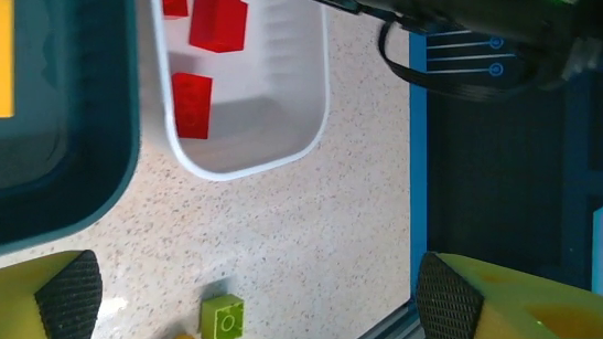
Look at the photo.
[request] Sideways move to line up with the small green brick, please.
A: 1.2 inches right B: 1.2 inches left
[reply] B
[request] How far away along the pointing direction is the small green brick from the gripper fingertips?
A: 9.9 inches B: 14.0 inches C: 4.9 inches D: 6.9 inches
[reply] D
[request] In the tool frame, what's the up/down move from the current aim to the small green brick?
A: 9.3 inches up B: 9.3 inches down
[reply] B
